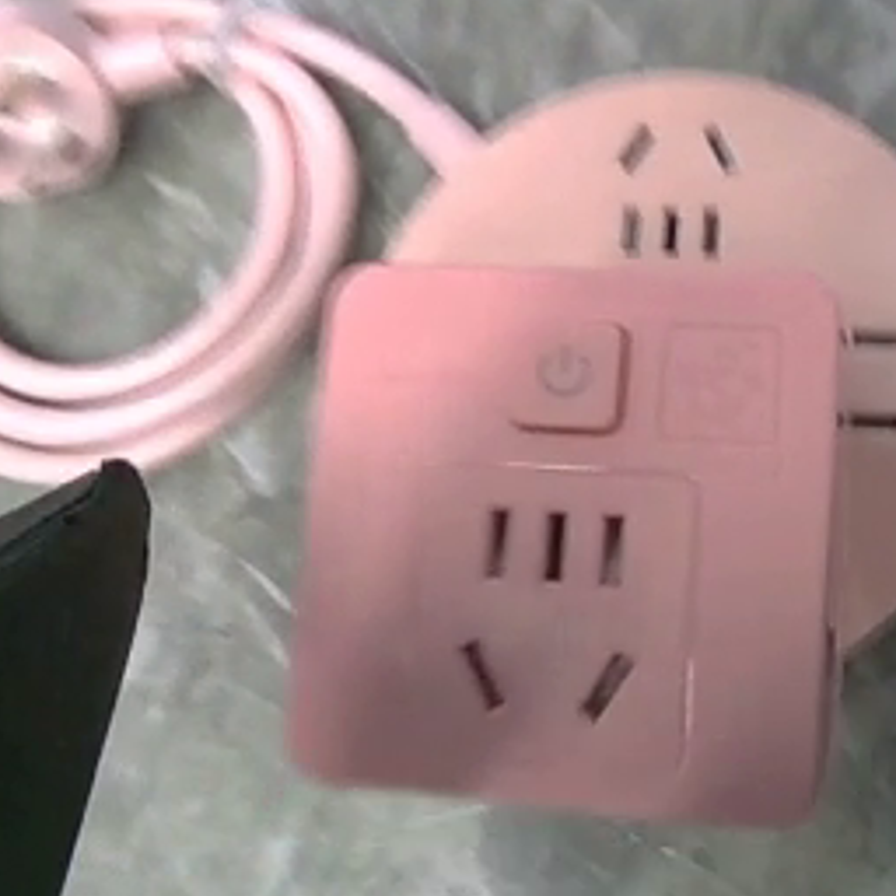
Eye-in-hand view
To describe the plug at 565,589 compared to the button at 572,376 in real life, which word is inaccurate, bigger or smaller?
Options: smaller | bigger
smaller
Could a hand that only just wraps around the plug manage to wrap around the button at 572,376?
Options: yes | no
yes
